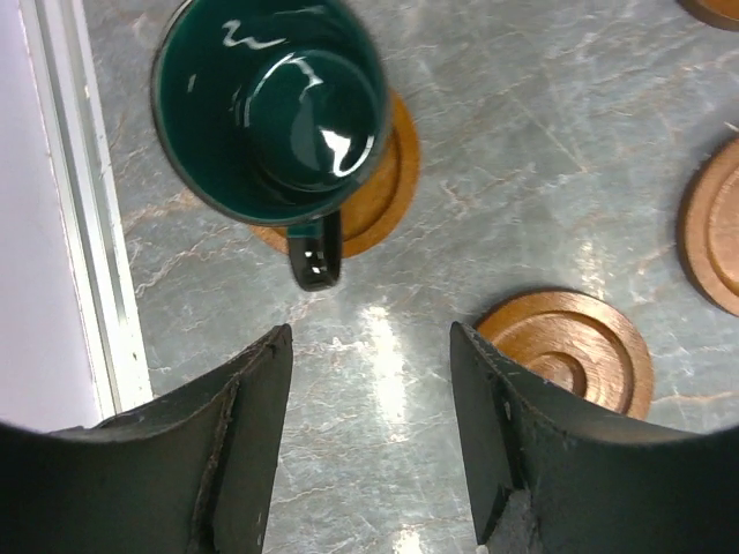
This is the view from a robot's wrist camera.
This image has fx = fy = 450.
Looking down the gripper's axis, how far ahead of the tips is the glossy dark green mug in cm? Approximately 12.9cm
Is the glossy dark green mug leftward or rightward of the gripper? Left
